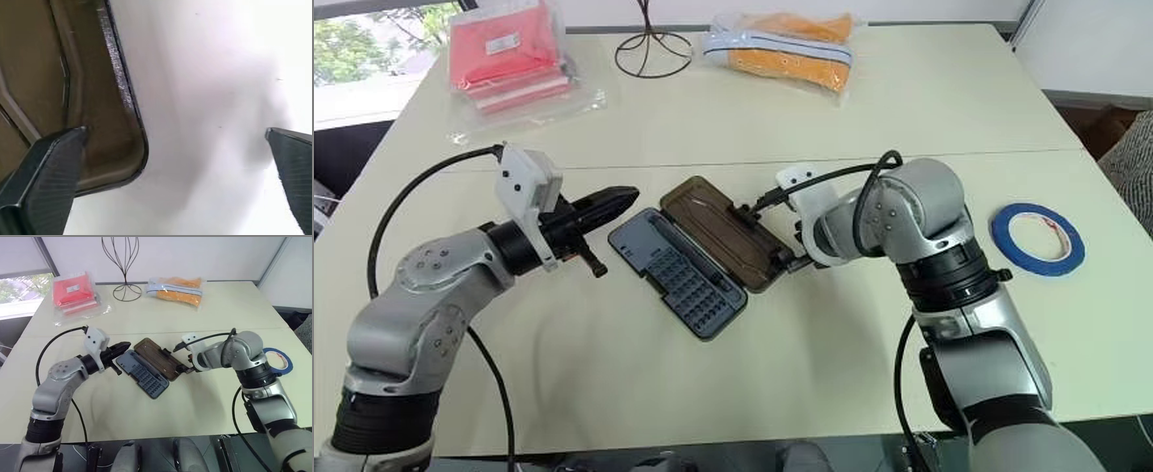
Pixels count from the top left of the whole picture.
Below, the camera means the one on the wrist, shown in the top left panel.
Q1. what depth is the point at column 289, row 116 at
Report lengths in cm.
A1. Estimated at 11.1 centimetres.

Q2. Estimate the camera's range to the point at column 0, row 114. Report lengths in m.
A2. The point at column 0, row 114 sits about 0.105 metres away.

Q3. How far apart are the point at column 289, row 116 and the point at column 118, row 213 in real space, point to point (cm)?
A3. Best guess: 8.4 centimetres.

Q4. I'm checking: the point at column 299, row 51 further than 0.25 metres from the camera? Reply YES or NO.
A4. NO

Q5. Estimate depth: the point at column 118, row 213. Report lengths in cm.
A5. 10.7 centimetres.

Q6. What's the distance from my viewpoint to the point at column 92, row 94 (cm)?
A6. Close to 10.3 centimetres.

